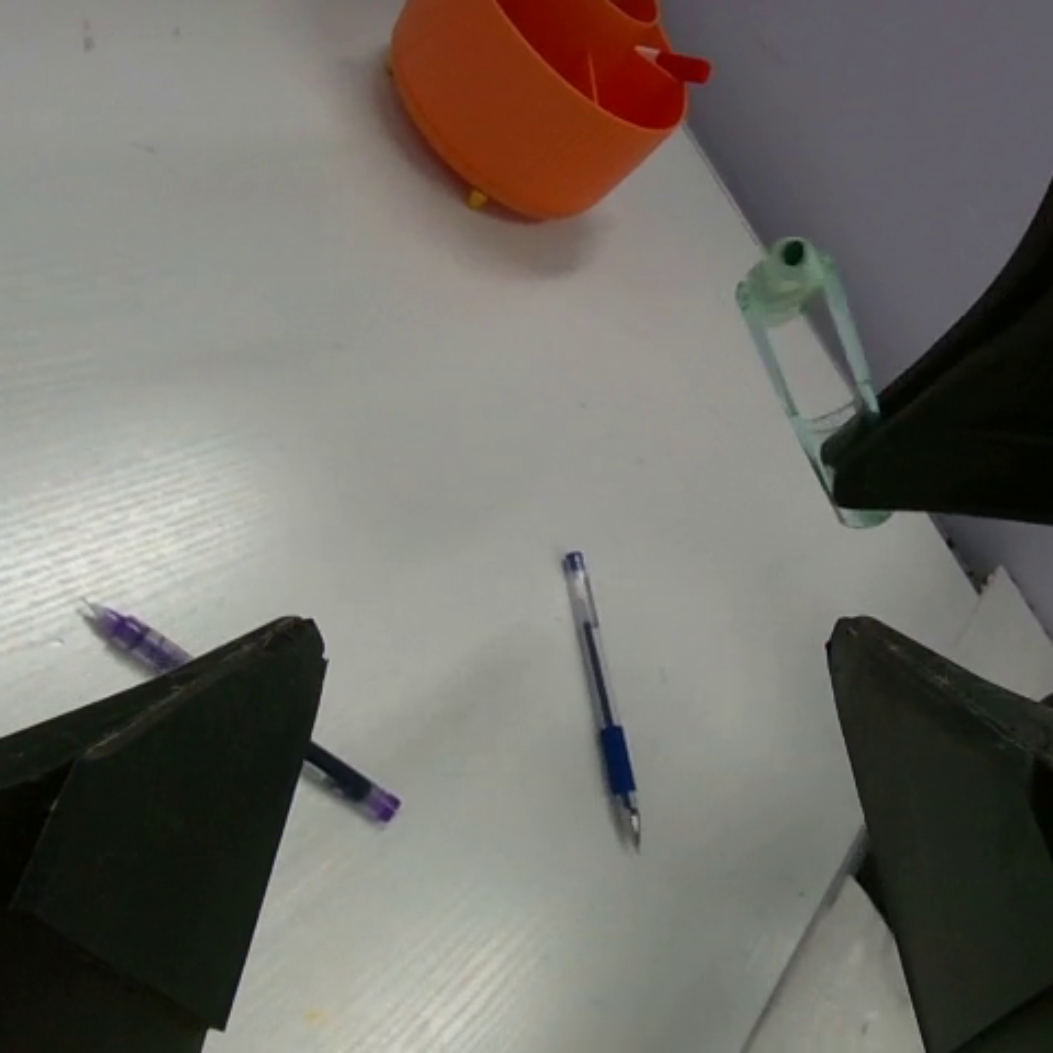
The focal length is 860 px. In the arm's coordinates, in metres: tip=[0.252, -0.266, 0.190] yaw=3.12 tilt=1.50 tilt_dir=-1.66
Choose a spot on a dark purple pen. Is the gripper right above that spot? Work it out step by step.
Dark purple pen: at (134, 637)
Where the gripper would land: (218, 838)
Gap right in the picture ≈ -0.040 m
Gap up in the picture ≈ 0.053 m
Picture right, in the arm's axes = (cos(yaw), sin(yaw)) = (cos(3.12), sin(3.12)) = (-1.000, 0.022)
Picture up, in the arm's axes = (-sin(yaw), cos(yaw)) = (-0.022, -1.000)
Move = gap right × picture right + gap up × picture up = -0.040 × (-1.000, 0.022) + 0.053 × (-0.022, -1.000) = (0.039, -0.054) m
Goal = tip + move = (0.252, -0.266) + (0.039, -0.054) = (0.291, -0.320) m
Length of the move = √(0.039² + (-0.054)²) = 0.067 m
Lined up (within 0.02 m)? 0.067 ≥ 0.02, so no
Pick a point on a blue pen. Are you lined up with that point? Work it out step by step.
Blue pen: at (580, 586)
Where the gripper would land: (218, 838)
Gap right in the picture ≈ 0.134 m
Gap up in the picture ≈ 0.135 m
Picture right, in the arm's axes = (cos(yaw), sin(yaw)) = (cos(3.12), sin(3.12)) = (-1.000, 0.022)
Picture up, in the arm's axes = (-sin(yaw), cos(yaw)) = (-0.022, -1.000)
Move = gap right × picture right + gap up × picture up = 0.134 × (-1.000, 0.022) + 0.135 × (-0.022, -1.000) = (-0.137, -0.132) m
Goal = tip + move = (0.252, -0.266) + (-0.137, -0.132) = (0.115, -0.398) m
Length of the move = √((-0.137)² + (-0.132)²) = 0.190 m
Lined up (within 0.02 m)? 0.190 ≥ 0.02, so no
